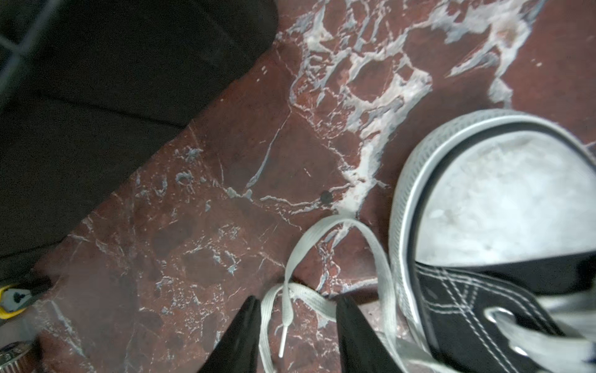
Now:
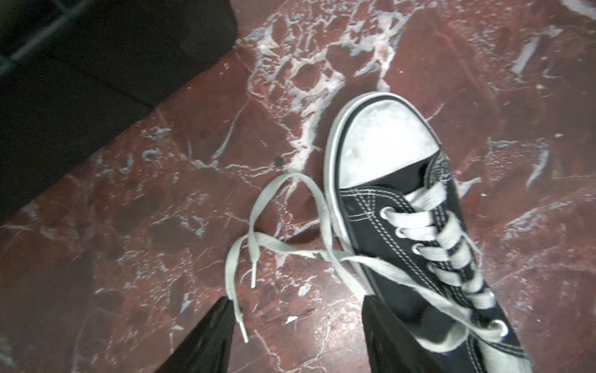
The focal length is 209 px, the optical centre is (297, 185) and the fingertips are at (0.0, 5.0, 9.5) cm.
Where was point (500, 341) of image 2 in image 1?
out of view
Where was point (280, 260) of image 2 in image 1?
[321, 319]
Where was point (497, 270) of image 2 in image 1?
out of view
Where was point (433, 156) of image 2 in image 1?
out of view
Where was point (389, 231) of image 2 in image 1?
[496, 338]
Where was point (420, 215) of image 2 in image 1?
[573, 344]
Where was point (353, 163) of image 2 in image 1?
[444, 231]
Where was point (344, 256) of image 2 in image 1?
[416, 356]
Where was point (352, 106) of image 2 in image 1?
[451, 137]
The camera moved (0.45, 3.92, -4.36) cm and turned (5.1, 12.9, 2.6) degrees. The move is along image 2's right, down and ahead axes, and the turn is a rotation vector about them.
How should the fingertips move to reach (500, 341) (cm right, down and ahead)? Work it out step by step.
Match in image 1: out of view, so can't triangulate
Depth by eye ≈ 12.1 cm
Right of the camera ≈ 11.9 cm
Down from the camera ≈ 8.5 cm
Offset = (right, down, depth) - fingertips = (11.9, 8.5, 12.1) - (0.0, 5.0, 9.5) = (11.9, 3.5, 2.6) cm
Would closing now pinch that exact spot? no
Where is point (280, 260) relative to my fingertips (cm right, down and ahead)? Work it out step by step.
Match in image 1: (321, 319)
Lens distortion: small
Without the rotation = (321, 319) rotated by (-5.1, -12.9, -2.6) degrees = (281, 346)
Disparity in y = 346 - 260 = 86 px
Pixels from centre = 346 - 185 = 161 px
Depth = (focal length * move down - pixels from centre * move ahead) / disparity = (209 * 3.92 - 161 * (-4.36)) / 86 = (819.28 - (-701.96)) / 86 = 1521.24 / 86 = 17.7 cm
Right of the camera ≈ -1.4 cm
Down from the camera ≈ 5.9 cm
Offset = (right, down, depth) - fingertips = (-1.4, 5.9, 17.7) - (0.0, 5.0, 9.5) = (-1.4, 0.9, 8.2) cm
Would closing now pinch that exact spot? no
